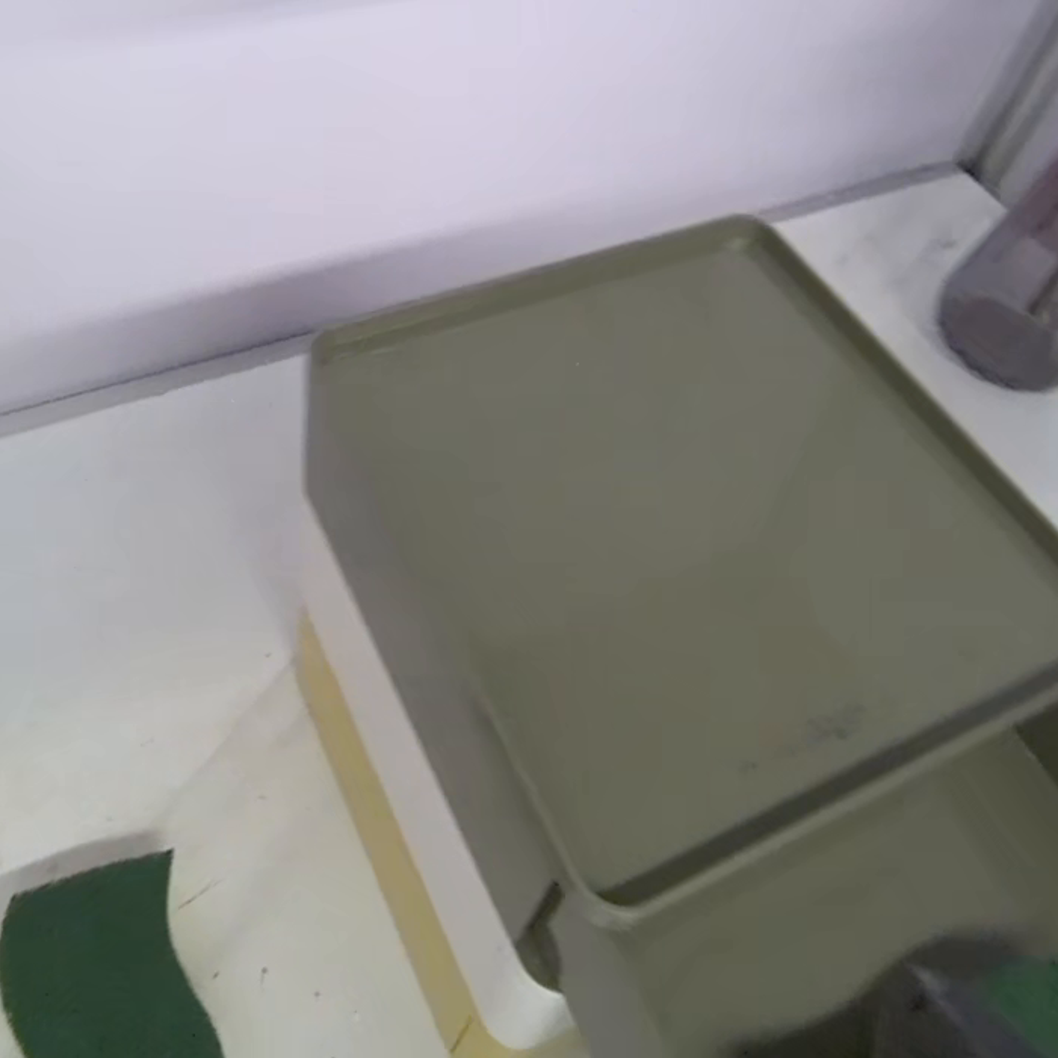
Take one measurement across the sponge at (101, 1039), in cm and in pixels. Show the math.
True size ≈ 6.9 cm
Endpoints: (23, 1053), (209, 1021)
Size in pixels = √((209 − 23)² + (1053 − 1021)²) = 189 px
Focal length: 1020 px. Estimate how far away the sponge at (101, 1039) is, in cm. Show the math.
Distance = focal length × true size / size in pixels = 1020 × 6.9 / 189 = 37.2 cm
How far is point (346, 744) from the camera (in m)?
0.452
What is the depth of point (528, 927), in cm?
29.7
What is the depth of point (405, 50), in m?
0.557
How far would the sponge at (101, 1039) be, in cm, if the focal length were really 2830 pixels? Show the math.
Distance = focal length × true size / size in pixels = 2830 × 6.9 / 189 = 103.3 cm
